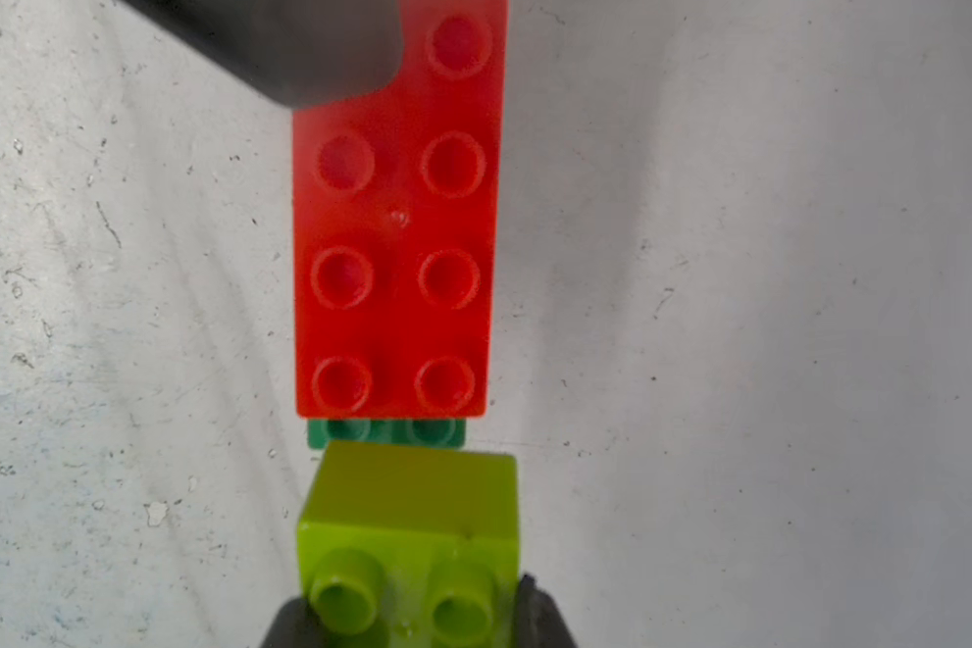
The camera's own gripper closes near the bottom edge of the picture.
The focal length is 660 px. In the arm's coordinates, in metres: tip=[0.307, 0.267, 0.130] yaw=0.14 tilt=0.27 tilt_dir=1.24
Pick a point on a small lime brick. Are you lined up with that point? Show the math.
Small lime brick: at (410, 511)
Spot straight below the gripper: (417, 634)
Error right in the image ≈ -0.001 m
Error up in the image ≈ 0.017 m
Image right, in the arm's axes = (cos(yaw), sin(yaw)) = (cos(0.14), sin(0.14)) = (0.990, 0.140)
Image up, in the arm's axes = (-sin(yaw), cos(yaw)) = (-0.140, 0.990)
Move = error right × image right + error up × image up = -0.001 × (0.990, 0.140) + 0.017 × (-0.140, 0.990) = (-0.003, 0.017) m
Goal = tip + move = (0.307, 0.267) + (-0.003, 0.017) = (0.304, 0.284) m
Length of the move = √((-0.003)² + 0.017²) = 0.017 m
Lined up (within 0.02 m)? 0.017 < 0.02, so yes
